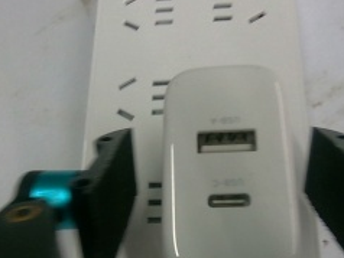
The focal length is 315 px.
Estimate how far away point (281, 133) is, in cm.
9.2
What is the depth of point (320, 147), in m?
0.09
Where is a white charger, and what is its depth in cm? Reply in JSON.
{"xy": [230, 174], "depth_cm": 9.4}
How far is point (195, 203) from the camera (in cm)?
9.3
